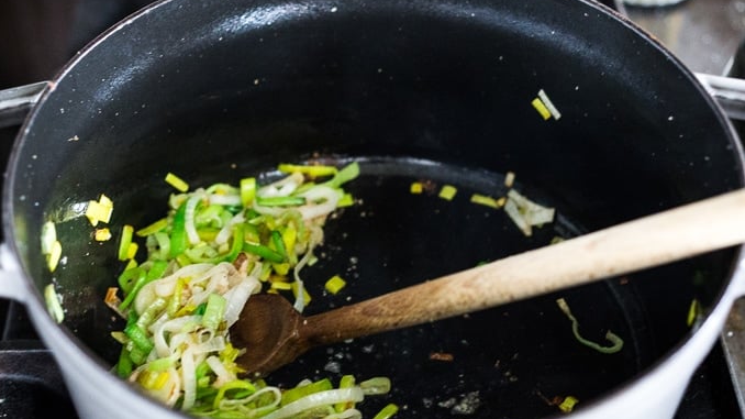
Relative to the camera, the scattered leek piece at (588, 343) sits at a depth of 475 mm.
